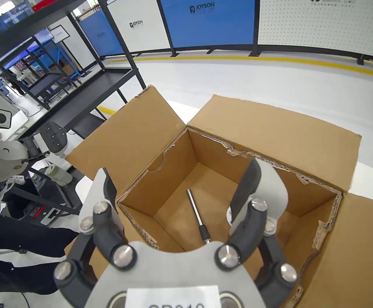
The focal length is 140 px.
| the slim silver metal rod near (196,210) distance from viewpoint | 0.370m. |
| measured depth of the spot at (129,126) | 0.289m. |
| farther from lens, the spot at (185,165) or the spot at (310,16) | The spot at (310,16). |
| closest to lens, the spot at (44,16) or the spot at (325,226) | The spot at (325,226). |
